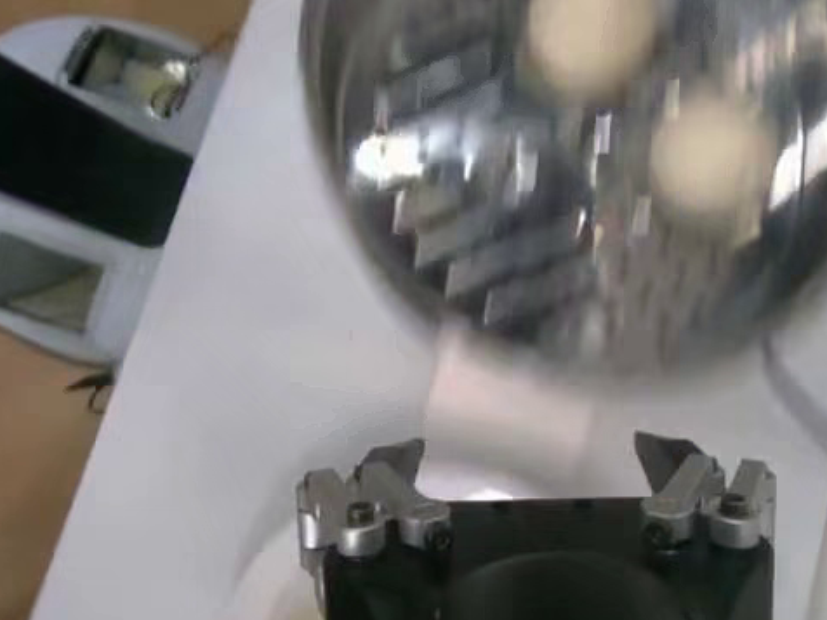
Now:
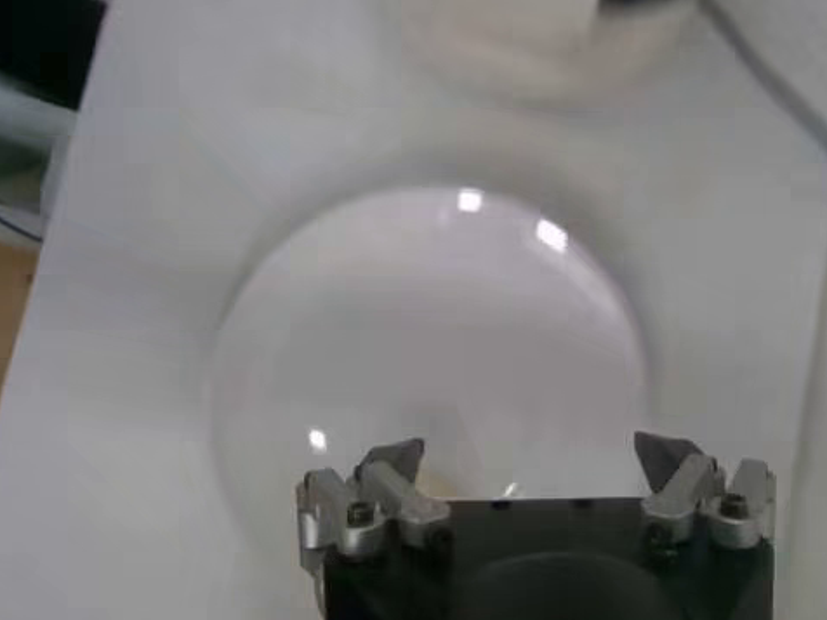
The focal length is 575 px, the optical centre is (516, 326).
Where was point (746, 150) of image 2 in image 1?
[746, 426]
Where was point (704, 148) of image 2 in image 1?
[704, 424]
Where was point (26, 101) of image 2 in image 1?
[85, 233]
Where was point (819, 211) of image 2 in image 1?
[815, 489]
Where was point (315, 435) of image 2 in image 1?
out of view
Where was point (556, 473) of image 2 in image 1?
out of view
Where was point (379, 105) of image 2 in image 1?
[393, 376]
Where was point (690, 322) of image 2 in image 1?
hidden
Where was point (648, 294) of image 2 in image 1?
hidden
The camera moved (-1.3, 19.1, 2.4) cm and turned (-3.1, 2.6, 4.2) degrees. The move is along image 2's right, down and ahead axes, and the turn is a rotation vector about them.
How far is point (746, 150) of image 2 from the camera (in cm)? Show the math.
Same point in image 1: (746, 426)
Lens distortion: small
Corrected for the turn = (746, 426) rotated by (3.1, -2.6, -4.2) degrees = (720, 377)
Parallax in y = 377 - 150 = 227 px
Pixels from centre = 377 - 326 = 51 px
Depth = (focal length × move down - pixels from centre × move ahead) / parallax = (575 × 19.1 - 51 × 2.4) / 227 = (10982.5 - 122.4) / 227 = 10860.1 / 227 = 47.8 cm
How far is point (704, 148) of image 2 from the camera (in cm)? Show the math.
Same point in image 1: (704, 424)
Lens distortion: small
Corrected for the turn = (704, 424) rotated by (3.1, -2.6, -4.2) degrees = (680, 378)
Parallax in y = 378 - 148 = 230 px
Pixels from centre = 378 - 326 = 52 px
Depth = (focal length × move down - pixels from centre × move ahead) / parallax = (575 × 19.1 - 52 × 2.4) / 230 = (10982.5 - 124.8) / 230 = 10857.7 / 230 = 47.2 cm
